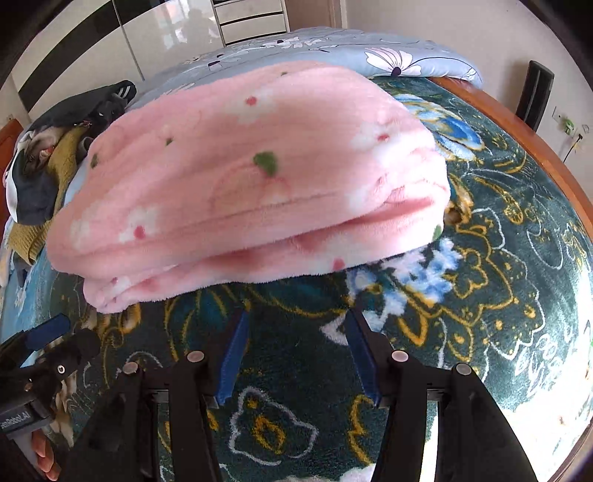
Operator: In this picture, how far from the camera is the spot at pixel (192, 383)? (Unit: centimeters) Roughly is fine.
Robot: 6 cm
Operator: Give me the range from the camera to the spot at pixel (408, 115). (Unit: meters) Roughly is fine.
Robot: 0.12 m
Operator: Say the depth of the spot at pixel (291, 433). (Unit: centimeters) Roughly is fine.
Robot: 10 cm
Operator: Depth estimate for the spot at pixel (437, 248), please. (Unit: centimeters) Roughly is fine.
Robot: 14 cm
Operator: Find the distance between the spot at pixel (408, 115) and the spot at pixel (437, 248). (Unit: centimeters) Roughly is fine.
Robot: 10 cm
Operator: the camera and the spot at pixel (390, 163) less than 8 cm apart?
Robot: no
